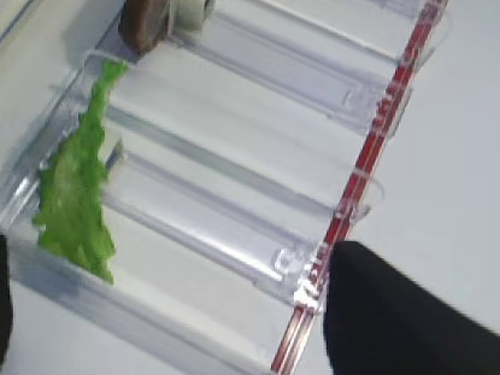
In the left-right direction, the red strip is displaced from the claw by 0.065 m right.
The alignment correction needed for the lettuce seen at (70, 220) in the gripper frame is 0.049 m left and 0.067 m down.
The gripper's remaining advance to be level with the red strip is 0.149 m.
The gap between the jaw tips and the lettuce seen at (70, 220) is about 0.165 m.
